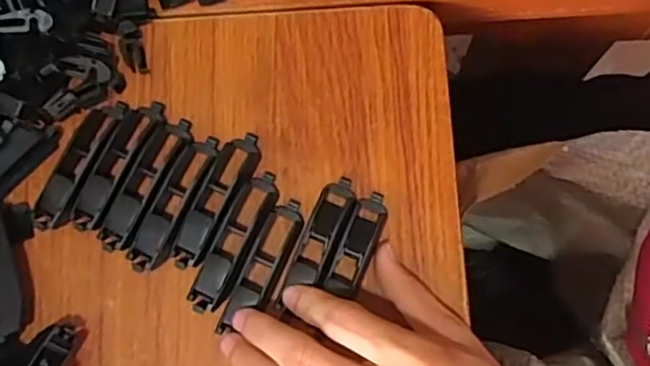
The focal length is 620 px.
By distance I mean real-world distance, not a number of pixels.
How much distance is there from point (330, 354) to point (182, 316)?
93 millimetres

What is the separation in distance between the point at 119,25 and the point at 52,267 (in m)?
0.136

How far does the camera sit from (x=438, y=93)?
1.102 feet

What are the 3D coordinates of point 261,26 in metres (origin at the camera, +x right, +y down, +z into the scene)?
(-0.036, -0.089, 0.351)

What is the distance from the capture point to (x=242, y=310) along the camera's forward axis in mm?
293

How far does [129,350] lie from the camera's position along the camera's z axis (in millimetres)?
313

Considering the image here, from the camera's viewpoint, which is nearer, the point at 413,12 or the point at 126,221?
the point at 126,221

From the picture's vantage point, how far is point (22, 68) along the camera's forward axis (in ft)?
1.041

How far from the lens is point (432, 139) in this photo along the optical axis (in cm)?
33.3

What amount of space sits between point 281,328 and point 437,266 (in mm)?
90

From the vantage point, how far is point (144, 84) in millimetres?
346

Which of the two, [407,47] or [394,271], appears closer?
[394,271]

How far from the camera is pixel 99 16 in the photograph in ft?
1.122

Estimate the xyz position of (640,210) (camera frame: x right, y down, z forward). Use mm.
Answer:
(220, 19, 432)

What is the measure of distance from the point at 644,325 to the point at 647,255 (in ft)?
0.150

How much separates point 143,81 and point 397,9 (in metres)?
0.149

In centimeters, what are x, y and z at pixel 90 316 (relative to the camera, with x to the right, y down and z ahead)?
(-12.1, 6.8, 31.8)

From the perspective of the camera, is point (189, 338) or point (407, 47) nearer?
point (189, 338)

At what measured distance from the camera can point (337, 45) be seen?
1.139 feet

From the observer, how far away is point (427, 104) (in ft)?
1.102

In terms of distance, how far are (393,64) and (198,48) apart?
4.32 inches
